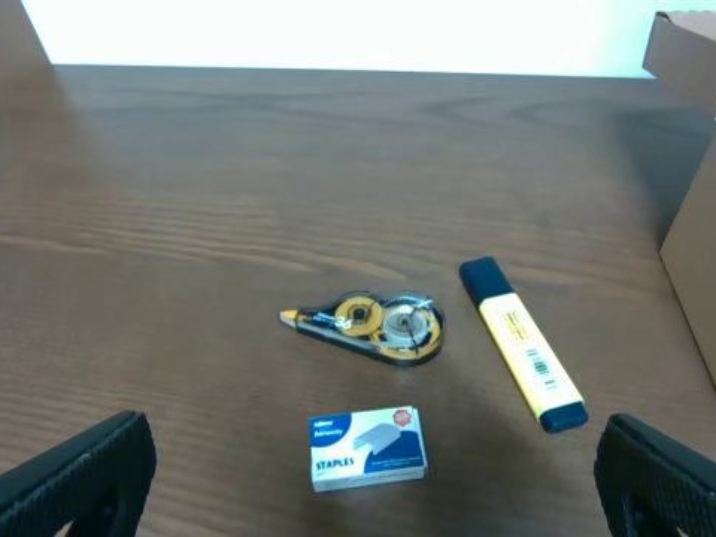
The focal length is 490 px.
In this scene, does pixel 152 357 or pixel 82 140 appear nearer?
pixel 152 357

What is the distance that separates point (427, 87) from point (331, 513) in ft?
1.504

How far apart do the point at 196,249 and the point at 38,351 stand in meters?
0.116

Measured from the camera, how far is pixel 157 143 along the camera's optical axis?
476 millimetres

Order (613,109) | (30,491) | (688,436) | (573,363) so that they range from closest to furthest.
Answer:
1. (30,491)
2. (688,436)
3. (573,363)
4. (613,109)

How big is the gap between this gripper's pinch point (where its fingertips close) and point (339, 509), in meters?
0.144

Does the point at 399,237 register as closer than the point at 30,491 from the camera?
No

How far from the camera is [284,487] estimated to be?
22.6 centimetres

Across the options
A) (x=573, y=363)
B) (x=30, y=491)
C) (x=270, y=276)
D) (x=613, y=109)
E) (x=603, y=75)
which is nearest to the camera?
(x=30, y=491)

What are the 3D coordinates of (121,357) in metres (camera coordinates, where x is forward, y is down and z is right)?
(0.287, 0.052, -0.139)

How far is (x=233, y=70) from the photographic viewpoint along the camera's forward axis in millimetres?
601

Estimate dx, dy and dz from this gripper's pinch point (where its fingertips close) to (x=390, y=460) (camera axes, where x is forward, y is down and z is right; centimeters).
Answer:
(12.3, 5.3, 1.3)

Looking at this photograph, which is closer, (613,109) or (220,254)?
(220,254)

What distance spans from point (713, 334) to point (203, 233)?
335 millimetres

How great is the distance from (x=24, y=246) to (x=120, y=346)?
146 millimetres

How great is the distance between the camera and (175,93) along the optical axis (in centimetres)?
56.0

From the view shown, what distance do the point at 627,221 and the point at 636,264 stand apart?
1.89 inches

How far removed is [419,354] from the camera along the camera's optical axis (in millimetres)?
269

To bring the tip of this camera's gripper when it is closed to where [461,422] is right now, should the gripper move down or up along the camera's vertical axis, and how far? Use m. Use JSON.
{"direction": "down", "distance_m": 0.045}

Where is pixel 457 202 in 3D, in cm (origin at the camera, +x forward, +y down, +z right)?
(38.1, -5.2, 7.8)

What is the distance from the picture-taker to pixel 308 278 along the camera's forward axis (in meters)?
0.328

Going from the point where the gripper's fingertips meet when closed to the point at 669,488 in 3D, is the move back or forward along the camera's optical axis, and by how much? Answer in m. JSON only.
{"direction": "back", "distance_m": 0.023}

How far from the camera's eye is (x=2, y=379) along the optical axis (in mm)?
280

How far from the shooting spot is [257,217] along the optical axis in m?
0.381

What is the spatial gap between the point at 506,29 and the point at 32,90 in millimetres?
559

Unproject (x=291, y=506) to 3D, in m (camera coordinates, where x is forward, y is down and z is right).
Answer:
(0.220, 0.108, -0.030)

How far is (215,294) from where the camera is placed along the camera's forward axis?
32.1cm
